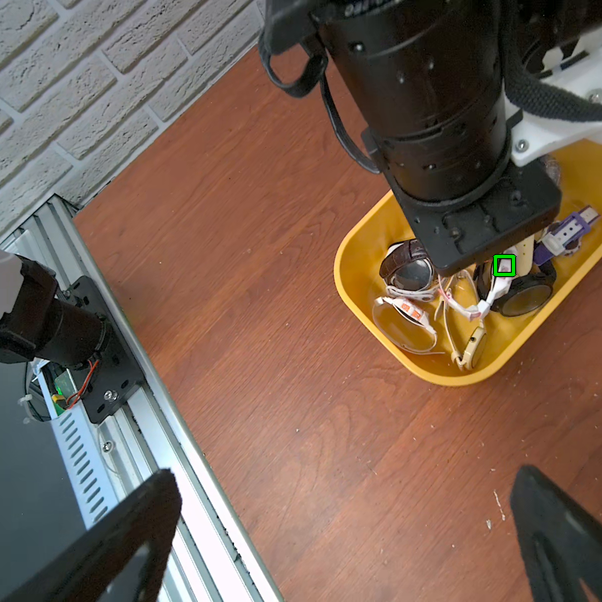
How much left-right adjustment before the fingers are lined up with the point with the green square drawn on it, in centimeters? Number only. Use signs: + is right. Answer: 12.3
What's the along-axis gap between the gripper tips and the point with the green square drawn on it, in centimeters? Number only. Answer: 19.4
